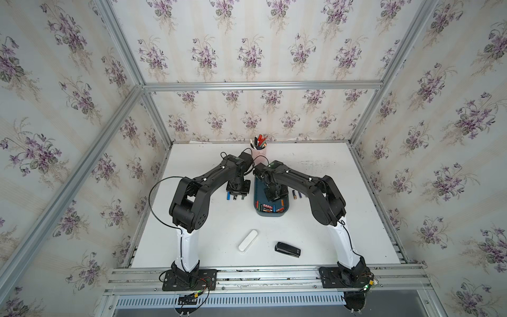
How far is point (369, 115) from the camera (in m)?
1.093
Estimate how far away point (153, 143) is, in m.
1.104
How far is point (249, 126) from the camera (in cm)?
119.0
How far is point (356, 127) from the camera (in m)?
1.191
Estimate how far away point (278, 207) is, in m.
0.933
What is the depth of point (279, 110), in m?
1.110
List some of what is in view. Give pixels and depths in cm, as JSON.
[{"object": "white rectangular case", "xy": [243, 246], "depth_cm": 79.6}, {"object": "pens in cup", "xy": [259, 143], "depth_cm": 109.1}, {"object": "black stapler", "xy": [280, 247], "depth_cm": 79.1}]
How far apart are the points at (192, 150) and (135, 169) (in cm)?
36.8
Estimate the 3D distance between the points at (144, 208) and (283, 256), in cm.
73.0
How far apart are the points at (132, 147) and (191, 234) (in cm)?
60.6
